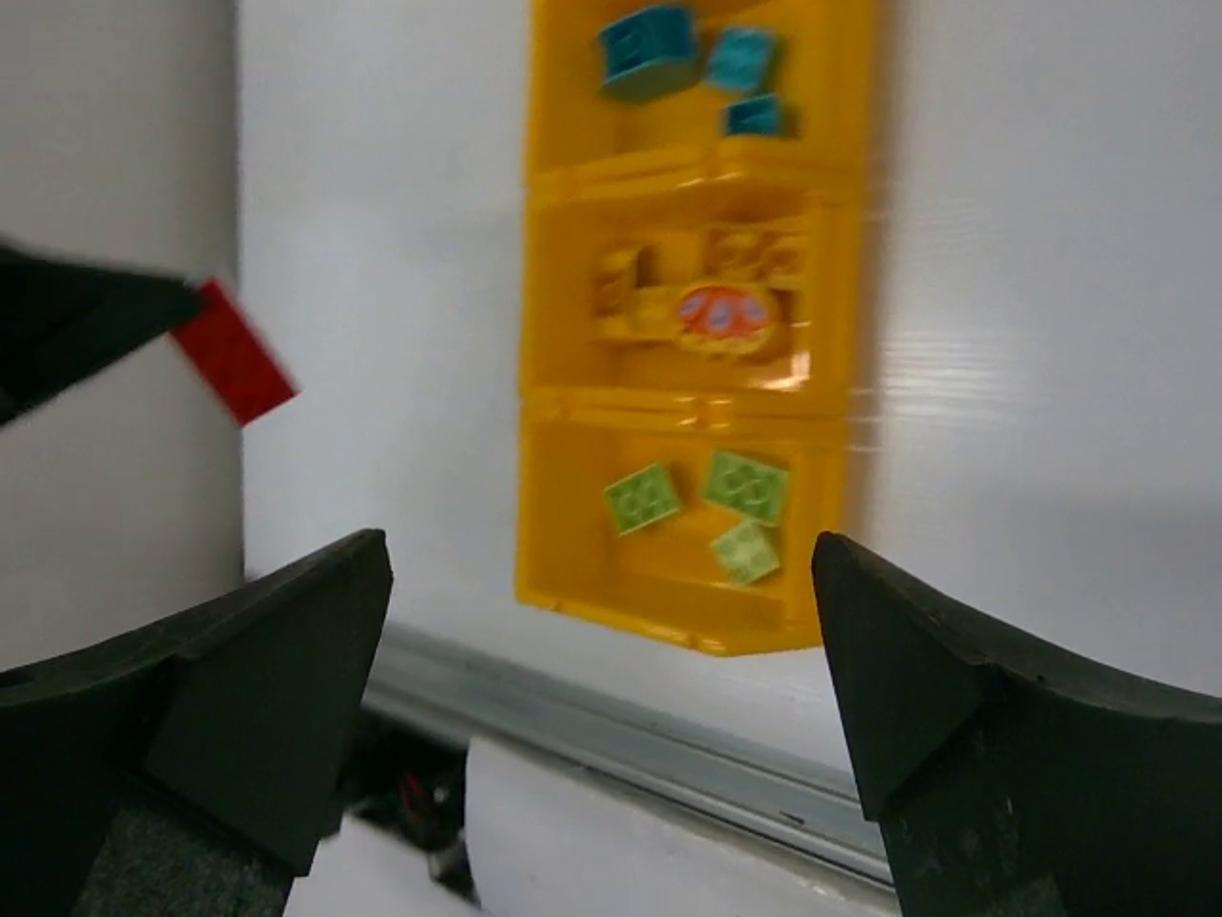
Suppose you trimmed away the right half of the picture. Would most of the held red brick at (x=231, y=348) remain?
Answer:
Yes
To hide the held red brick at (x=231, y=348), which half of the photo should you cover, the left or right?
Answer:
Left
